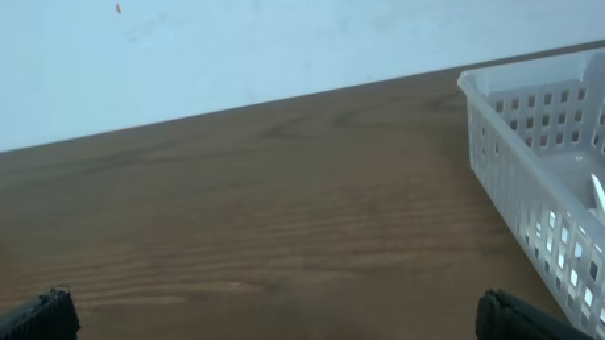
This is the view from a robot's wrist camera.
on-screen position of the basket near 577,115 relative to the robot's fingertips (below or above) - above
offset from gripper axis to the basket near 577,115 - 270 millimeters right, 55 millimeters down
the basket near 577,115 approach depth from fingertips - 285 millimeters
